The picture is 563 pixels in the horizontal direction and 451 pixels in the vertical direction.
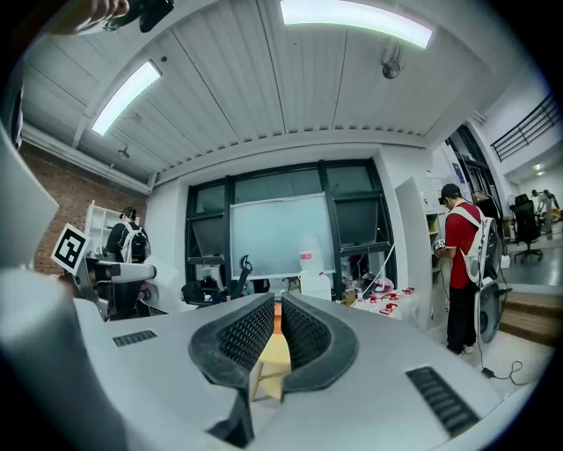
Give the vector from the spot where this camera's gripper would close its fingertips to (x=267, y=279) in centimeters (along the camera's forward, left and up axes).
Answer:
(194.3, 18.3, -80.1)

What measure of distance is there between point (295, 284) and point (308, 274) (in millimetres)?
782

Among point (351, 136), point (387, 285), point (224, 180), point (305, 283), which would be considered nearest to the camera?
point (305, 283)

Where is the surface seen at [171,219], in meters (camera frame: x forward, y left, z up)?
(2.017, 1.963, 0.123)

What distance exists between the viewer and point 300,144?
1.804 m

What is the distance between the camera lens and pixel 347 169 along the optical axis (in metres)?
2.117

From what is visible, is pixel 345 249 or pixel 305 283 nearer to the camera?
pixel 305 283

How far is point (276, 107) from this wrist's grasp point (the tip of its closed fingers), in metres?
1.975

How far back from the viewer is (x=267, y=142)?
1.845 m

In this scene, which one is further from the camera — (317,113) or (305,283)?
(317,113)

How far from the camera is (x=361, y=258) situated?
2116 mm

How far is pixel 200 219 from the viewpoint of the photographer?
223.6cm

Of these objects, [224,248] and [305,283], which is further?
[224,248]

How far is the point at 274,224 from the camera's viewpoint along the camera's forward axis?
205.5 cm

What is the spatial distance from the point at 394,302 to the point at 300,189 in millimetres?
2026

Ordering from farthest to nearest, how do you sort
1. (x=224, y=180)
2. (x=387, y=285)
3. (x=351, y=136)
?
(x=224, y=180) → (x=351, y=136) → (x=387, y=285)

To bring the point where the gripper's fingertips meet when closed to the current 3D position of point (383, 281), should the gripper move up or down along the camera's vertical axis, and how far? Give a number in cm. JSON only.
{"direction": "down", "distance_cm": 68.2}

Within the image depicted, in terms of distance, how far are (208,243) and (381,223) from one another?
301.5 centimetres

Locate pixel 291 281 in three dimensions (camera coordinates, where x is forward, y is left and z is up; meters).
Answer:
(1.974, -0.184, -0.852)

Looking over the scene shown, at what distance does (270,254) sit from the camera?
1993 mm

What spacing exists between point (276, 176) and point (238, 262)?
5.243 ft

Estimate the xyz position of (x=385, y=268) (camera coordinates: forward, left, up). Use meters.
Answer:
(1.792, -1.737, -0.683)

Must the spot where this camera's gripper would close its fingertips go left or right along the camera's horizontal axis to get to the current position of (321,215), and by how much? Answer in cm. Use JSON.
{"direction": "right", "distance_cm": 64.7}

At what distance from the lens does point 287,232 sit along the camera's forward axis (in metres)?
2.008

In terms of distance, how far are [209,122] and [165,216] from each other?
181.4cm

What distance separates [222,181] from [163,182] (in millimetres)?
1360

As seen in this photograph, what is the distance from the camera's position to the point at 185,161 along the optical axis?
204.3cm
